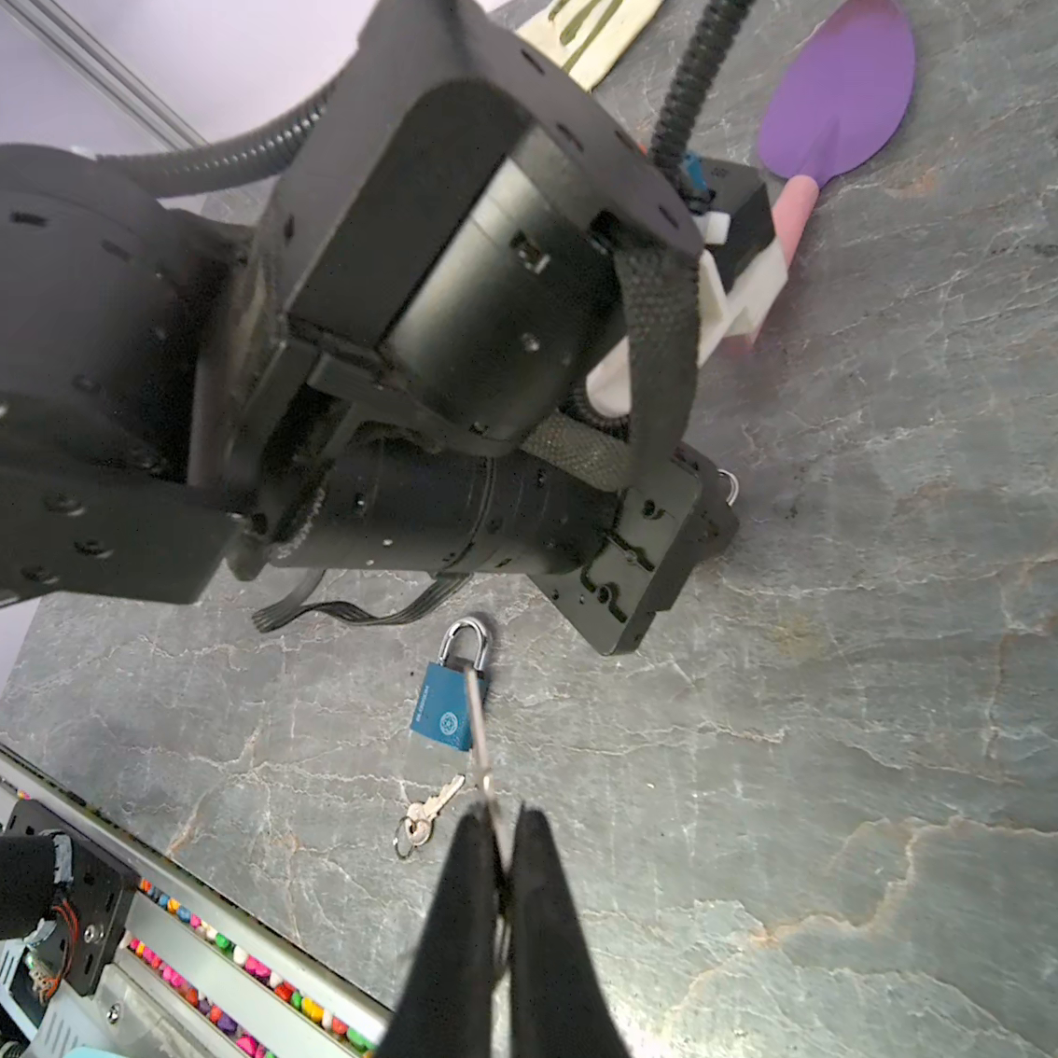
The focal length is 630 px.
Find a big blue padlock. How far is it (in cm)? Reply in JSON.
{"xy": [439, 718], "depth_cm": 32.6}
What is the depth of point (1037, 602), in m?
0.223
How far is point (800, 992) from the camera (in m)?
0.221
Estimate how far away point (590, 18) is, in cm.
47.1
